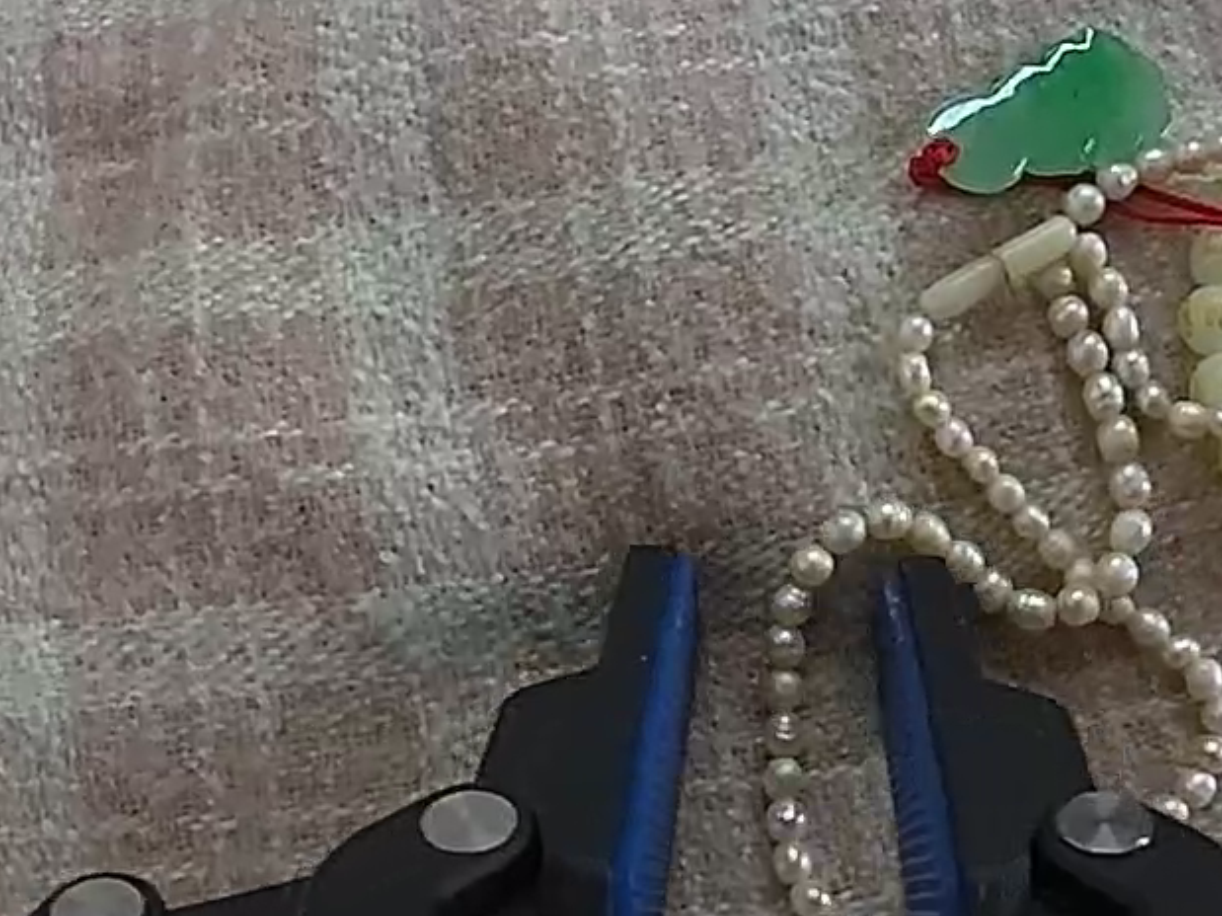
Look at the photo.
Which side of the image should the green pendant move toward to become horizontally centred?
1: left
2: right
1
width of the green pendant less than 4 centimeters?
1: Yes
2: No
1
